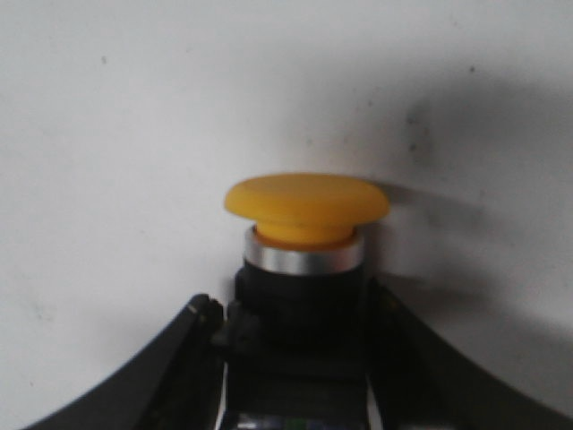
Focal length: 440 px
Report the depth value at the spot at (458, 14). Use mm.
105 mm.
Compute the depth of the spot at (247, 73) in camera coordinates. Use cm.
11.8 cm.
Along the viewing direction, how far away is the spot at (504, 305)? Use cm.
11.4 cm.
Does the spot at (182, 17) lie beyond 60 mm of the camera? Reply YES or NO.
YES.
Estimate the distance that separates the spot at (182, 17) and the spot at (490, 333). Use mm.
116 mm.
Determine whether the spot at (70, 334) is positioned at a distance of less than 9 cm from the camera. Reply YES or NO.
NO.
